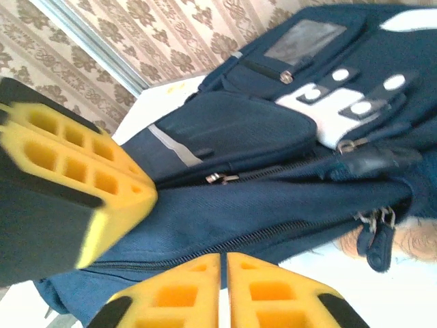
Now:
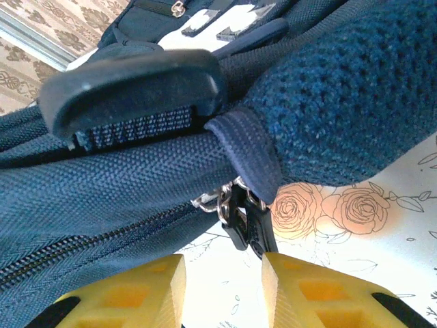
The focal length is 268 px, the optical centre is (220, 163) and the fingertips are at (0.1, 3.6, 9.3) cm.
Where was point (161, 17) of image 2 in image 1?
[268, 79]
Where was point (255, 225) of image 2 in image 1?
[382, 237]
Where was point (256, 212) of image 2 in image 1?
[385, 228]
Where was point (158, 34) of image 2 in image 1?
[269, 93]
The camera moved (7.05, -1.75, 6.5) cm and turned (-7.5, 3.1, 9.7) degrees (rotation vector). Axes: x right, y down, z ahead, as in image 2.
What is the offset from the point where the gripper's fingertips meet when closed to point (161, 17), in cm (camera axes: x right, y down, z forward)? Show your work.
Match in image 1: (268, 79)
Lens distortion: small
Without the rotation = (268, 79) rotated by (7.5, -3.1, -9.7) degrees = (237, 33)
Disparity in x = 237 − 161 = 76 px
Pixels from centre = 237 − 220 = 17 px
Depth = (focal length × move right − pixels from centre × move ahead) ÷ disparity = (268 × 7.05 − 17 × 6.5) ÷ 76 = (1889.4 − 110.5) ÷ 76 = 1778.9 ÷ 76 = 23.4 cm
Right of the camera ≈ -5.2 cm
Down from the camera ≈ -12.9 cm
Offset = (right, down, depth) − fingertips = (-5.2, -12.9, 23.4) − (0.1, 3.6, 9.3) = (-5.3, -16.5, 14.1) cm
Between the fingers? no
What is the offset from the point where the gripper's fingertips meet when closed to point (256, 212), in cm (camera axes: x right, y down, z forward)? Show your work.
Match in image 1: (385, 228)
Lens distortion: small
Without the rotation = (385, 228) rotated by (7.5, -3.1, -9.7) degrees = (368, 165)
Disparity in x = 368 − 256 = 112 px
Pixels from centre = 368 − 220 = 148 px
Depth = (focal length × move right − pixels from centre × move ahead) ÷ disparity = (268 × 7.05 − 148 × 6.5) ÷ 112 = (1889.4 − 962) ÷ 112 = 927.4 ÷ 112 = 8.3 cm
Right of the camera = (x − centre x) × depth ÷ focal length = (256 − 220) × 8.3 ÷ 268 = 1.1 cm
Down from the camera = (y − centre y) × depth ÷ focal length = (212 − 163) × 8.3 ÷ 268 = 1.5 cm
Offset = (right, down, depth) − fingertips = (1.1, 1.5, 8.3) − (0.1, 3.6, 9.3) = (1.0, -2.1, -1.0) cm
Between the fingers? no
